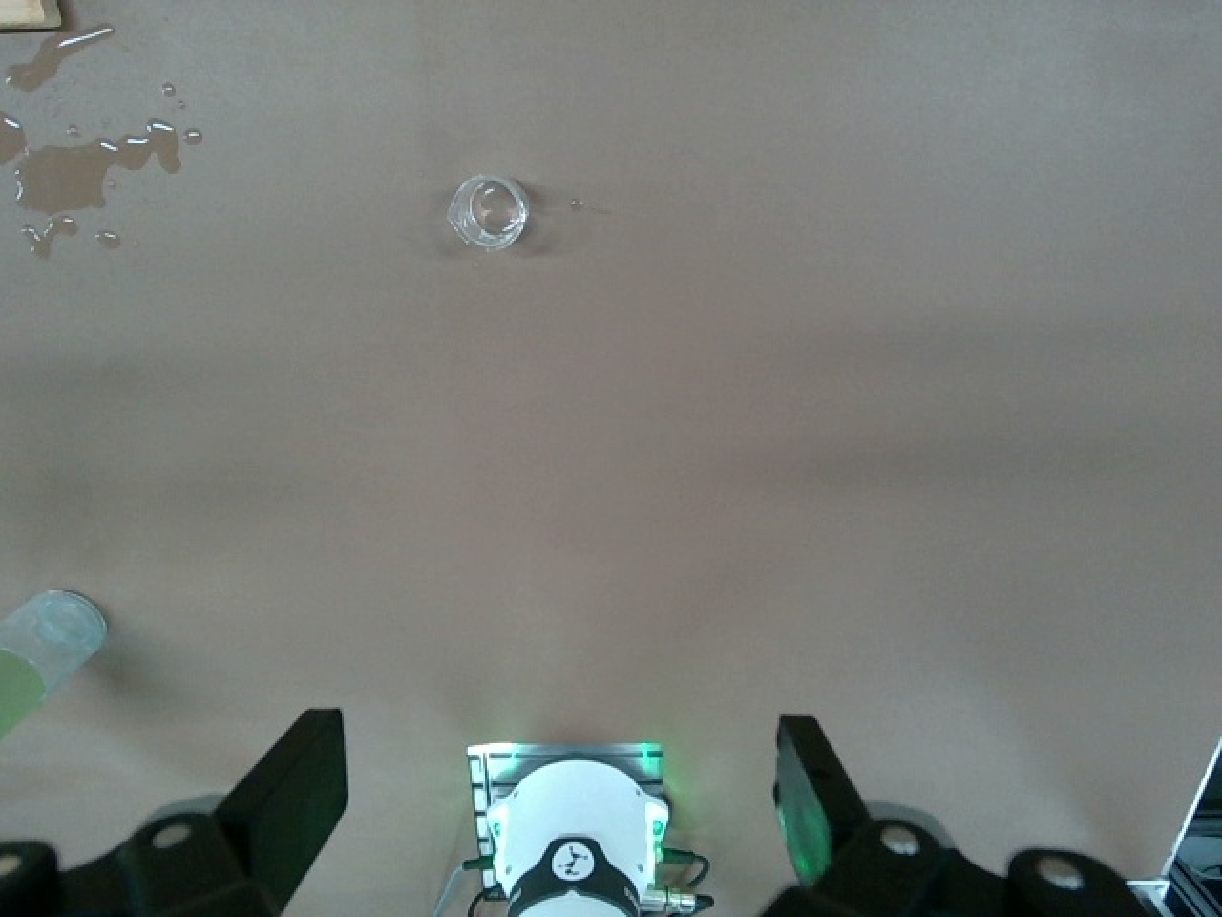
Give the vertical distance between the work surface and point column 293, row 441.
0 millimeters
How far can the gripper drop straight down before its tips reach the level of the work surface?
451 millimeters
